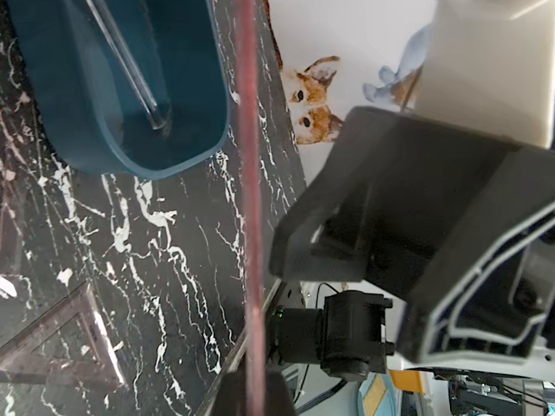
the teal storage box @ (x=26, y=28) ↔ point (x=33, y=295) distance ... 0.15 metres
camera-to-teal storage box @ (x=26, y=28) distance ... 0.23 metres
more distant of point (x=33, y=295) / point (x=196, y=251) ... point (x=196, y=251)
Euclidean point (x=178, y=205)–point (x=151, y=227) ... 0.04 metres
